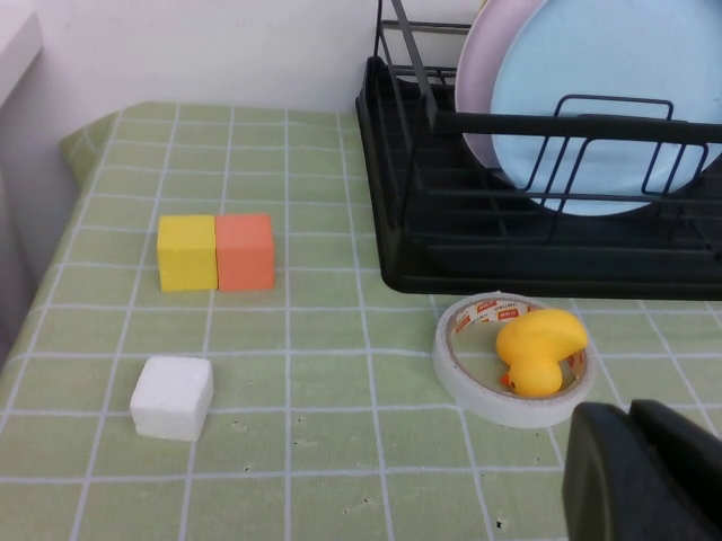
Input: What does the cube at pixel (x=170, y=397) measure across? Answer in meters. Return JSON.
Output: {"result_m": 0.039}
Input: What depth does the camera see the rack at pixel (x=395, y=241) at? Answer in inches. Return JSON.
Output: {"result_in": 18.2}
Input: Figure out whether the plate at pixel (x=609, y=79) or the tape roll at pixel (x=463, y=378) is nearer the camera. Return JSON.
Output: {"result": "tape roll"}
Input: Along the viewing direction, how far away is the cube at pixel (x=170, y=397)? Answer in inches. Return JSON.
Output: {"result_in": 13.8}
